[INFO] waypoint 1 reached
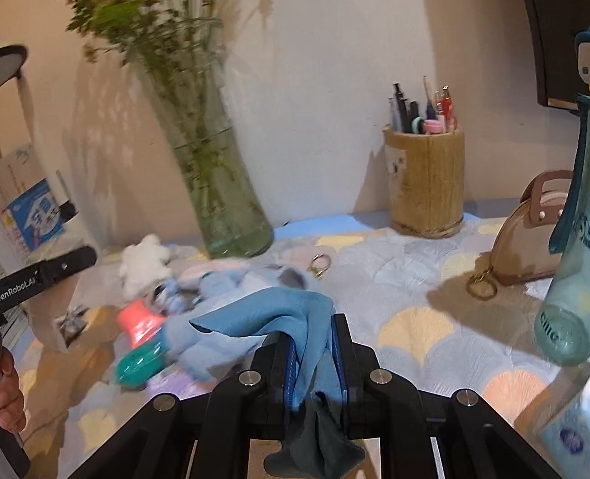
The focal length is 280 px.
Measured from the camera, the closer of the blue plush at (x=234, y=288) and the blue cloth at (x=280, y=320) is the blue cloth.
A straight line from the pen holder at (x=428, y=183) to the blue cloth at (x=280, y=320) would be 220 mm long.
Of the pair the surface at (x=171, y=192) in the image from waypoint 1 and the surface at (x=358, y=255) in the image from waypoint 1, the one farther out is the surface at (x=171, y=192) in the image from waypoint 1.
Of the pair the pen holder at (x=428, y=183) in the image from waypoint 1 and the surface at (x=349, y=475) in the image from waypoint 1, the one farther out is the pen holder at (x=428, y=183) in the image from waypoint 1.
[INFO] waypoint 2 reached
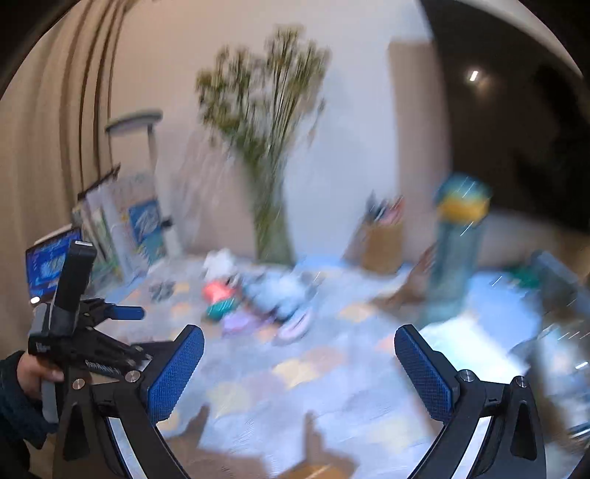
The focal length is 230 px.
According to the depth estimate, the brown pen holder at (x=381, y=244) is 426 mm from the camera.
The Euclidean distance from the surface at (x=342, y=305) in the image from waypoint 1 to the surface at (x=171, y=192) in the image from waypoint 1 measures 324 mm.
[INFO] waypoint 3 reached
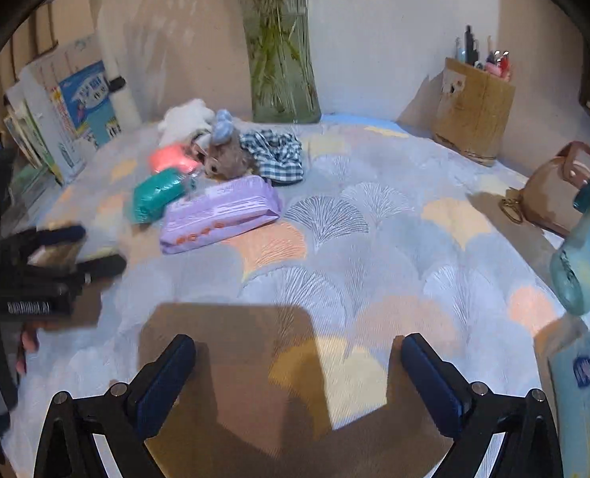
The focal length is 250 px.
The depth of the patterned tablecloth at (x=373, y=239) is 152 mm.
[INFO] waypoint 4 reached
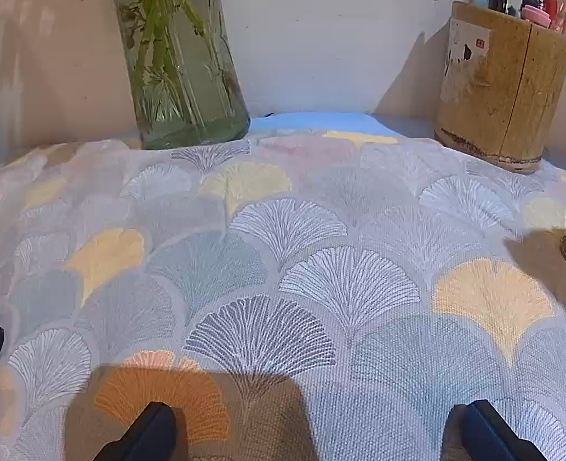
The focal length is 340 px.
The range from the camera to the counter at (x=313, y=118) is 290 mm.
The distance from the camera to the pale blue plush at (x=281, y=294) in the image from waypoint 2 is 346 mm.
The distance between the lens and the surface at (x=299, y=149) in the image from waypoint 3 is 213 mm.
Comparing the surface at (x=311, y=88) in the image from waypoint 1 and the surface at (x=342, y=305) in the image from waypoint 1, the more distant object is the surface at (x=311, y=88) in the image from waypoint 1.
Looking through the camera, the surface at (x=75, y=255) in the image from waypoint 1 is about 168 mm away.
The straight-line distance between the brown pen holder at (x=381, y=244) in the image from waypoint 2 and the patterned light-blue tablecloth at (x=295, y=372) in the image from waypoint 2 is 294 mm.
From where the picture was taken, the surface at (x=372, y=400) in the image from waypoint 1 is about 67 mm away.
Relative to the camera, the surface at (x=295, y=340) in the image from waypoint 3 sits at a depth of 112 mm.
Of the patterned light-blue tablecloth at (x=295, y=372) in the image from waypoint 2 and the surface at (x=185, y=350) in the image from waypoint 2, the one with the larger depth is the patterned light-blue tablecloth at (x=295, y=372) in the image from waypoint 2.
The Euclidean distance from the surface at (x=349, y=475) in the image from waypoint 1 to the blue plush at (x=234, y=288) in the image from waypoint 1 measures 148 mm.
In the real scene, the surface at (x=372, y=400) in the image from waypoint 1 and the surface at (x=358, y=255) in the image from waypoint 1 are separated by 221 mm, point to point.
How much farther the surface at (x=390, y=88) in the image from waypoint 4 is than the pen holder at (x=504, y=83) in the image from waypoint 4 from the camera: 104 mm.
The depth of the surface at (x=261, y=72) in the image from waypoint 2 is 307 mm.
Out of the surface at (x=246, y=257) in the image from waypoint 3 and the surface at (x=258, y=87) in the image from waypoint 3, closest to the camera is the surface at (x=246, y=257) in the image from waypoint 3.
